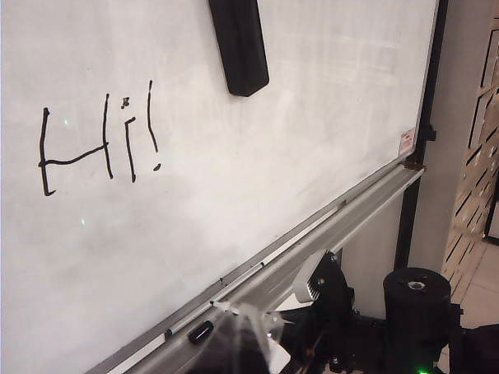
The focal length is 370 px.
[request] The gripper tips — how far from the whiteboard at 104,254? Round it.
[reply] about 0.33 metres
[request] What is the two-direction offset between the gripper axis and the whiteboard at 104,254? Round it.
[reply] left: 0.16 metres, down: 0.17 metres
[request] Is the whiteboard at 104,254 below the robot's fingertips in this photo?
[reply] no
